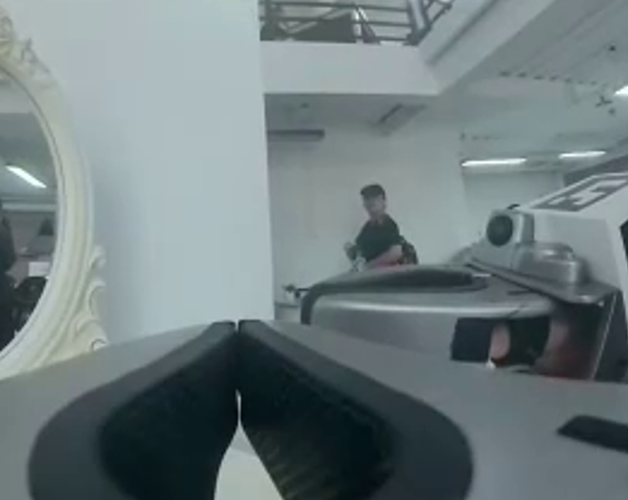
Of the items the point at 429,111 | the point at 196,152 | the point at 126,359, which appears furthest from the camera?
the point at 429,111

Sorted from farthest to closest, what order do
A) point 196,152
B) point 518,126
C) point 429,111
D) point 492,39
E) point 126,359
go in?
point 518,126 → point 429,111 → point 492,39 → point 196,152 → point 126,359

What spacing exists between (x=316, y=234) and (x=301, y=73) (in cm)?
166.8

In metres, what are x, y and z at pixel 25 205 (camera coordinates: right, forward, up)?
(-0.547, 0.560, 0.058)

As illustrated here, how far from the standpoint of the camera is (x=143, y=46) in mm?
922

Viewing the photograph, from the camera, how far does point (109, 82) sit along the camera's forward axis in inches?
34.79

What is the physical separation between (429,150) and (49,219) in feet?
14.337

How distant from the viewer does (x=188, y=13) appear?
0.977 m

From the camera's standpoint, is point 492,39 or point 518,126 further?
point 518,126

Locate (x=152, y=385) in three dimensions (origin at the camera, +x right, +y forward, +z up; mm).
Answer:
(-33, 75, -31)

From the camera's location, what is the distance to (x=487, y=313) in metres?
0.175

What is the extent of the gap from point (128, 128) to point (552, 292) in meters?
1.039

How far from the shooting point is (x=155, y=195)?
0.938m

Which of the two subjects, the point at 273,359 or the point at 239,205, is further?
the point at 239,205

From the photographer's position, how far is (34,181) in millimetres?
567

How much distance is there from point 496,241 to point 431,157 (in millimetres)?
4482

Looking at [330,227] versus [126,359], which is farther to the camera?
[330,227]

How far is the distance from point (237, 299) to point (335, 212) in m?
2.886

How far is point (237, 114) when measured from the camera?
103.5cm

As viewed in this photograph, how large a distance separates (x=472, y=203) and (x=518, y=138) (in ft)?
4.606

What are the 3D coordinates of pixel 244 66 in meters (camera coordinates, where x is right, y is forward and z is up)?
(-0.208, 1.045, 0.585)

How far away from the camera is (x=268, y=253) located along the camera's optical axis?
1.070 metres

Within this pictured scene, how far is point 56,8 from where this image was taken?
0.816m
